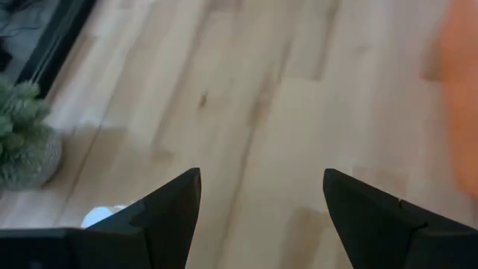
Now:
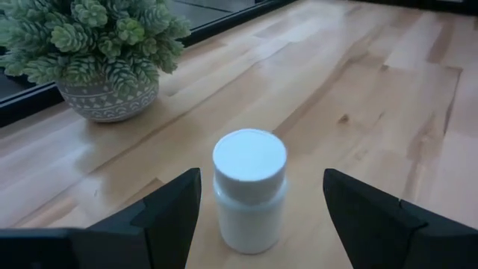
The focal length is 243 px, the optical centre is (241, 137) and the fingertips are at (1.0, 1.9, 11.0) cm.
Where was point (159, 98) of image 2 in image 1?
[66, 140]
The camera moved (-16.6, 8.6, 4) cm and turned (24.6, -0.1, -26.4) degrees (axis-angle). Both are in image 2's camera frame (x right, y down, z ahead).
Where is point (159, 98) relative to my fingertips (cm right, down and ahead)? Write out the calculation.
Match in image 1: (66, 140)
Lens distortion: small
Corrected for the turn = (66, 140) rotated by (-24.6, 0.1, 26.4) degrees = (55, 162)
Disparity in x = 55 - 159 = -104 px
Pixels from centre = 55 - 241 = -186 px
Depth = (focal length * move right - pixels from centre * move ahead) / disparity = (243 * (-16.6) - (-186) * 4) / (-104) = (-4033.8 - (-744)) / (-104) = -3289.8 / (-104) = 31.6 cm
Right of the camera = (x - centre x) * depth / focal length = (159 - 241) * 31.6 / 243 = -10.7 cm
Down from the camera = (y - centre y) * depth / focal length = (98 - 137) * 31.6 / 243 = -5.1 cm
Offset = (right, down, depth) - fingertips = (-10.7, -5.1, 31.6) - (1.0, 1.9, 11.0) = (-11.7, -7.0, 20.6) cm
Between the fingers? no
